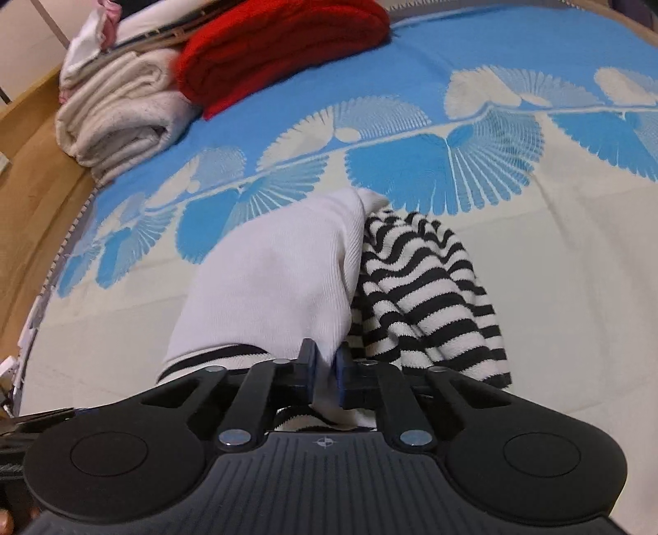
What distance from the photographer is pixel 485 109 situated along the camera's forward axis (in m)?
0.33

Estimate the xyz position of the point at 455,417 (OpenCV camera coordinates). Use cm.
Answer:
(3.1, 3.3, 6.2)

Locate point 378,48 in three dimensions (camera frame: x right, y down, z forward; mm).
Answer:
(130, -547, 589)

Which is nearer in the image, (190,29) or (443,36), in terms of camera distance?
(443,36)

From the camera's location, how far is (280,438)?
0.184 feet

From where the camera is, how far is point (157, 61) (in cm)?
62.4

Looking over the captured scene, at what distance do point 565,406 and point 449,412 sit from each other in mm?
159

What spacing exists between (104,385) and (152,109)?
0.73 meters

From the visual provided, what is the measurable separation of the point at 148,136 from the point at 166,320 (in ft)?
2.33

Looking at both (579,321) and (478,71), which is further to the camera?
(478,71)

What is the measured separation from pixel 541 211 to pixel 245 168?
0.43 m

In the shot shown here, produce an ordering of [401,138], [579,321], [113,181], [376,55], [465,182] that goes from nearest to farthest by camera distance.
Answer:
[579,321], [465,182], [401,138], [376,55], [113,181]

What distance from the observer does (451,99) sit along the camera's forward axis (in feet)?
1.19

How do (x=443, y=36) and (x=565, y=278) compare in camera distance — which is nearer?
(x=565, y=278)

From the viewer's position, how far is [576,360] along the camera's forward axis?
0.503 feet

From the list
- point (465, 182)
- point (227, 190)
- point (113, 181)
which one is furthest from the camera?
point (113, 181)

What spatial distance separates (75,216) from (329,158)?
1092 mm

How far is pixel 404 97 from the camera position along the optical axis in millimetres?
414

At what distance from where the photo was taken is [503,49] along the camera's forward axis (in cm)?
40.0

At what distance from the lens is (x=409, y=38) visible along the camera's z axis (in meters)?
0.56

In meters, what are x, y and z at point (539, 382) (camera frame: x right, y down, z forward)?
(0.144, 0.071, 0.160)

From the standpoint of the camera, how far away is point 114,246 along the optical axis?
561 millimetres

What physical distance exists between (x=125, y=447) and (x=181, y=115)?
0.92 m
